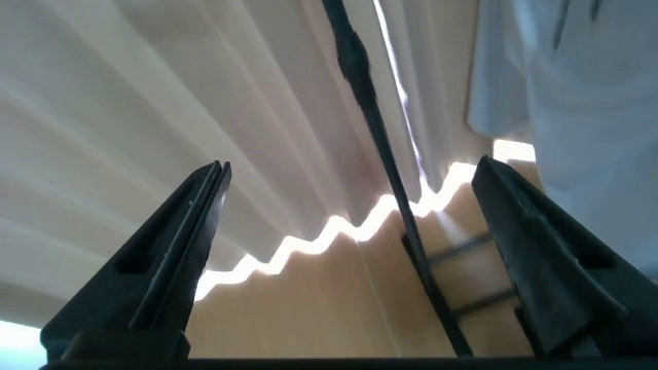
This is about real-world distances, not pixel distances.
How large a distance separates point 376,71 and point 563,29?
297 millimetres

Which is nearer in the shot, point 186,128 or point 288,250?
point 186,128

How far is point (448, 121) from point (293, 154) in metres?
0.367

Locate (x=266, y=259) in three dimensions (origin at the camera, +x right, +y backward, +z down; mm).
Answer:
(-195, -1104, 249)

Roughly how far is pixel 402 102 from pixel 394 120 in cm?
4.9

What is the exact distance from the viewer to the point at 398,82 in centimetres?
65.8

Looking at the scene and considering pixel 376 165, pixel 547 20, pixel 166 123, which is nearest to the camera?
pixel 547 20

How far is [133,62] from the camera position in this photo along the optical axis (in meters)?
0.521

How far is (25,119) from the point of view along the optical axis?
0.557 metres

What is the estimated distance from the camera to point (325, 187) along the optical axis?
874mm

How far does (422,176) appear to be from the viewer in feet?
2.986

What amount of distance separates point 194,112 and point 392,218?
714mm

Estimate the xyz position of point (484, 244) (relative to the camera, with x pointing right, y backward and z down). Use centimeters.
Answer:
(45.6, -95.5, 17.2)

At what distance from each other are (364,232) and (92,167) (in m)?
0.758

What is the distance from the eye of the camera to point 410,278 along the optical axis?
973 millimetres

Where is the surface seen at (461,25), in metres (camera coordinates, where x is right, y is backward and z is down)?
(0.242, -0.597, -0.285)

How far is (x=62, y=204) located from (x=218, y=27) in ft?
1.733

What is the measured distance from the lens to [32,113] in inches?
21.76

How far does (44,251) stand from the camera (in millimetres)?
815

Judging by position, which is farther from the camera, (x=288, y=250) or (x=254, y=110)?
(x=288, y=250)

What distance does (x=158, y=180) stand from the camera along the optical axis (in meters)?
0.722

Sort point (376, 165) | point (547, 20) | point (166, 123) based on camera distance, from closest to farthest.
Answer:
point (547, 20)
point (166, 123)
point (376, 165)

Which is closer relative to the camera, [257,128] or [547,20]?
[547,20]
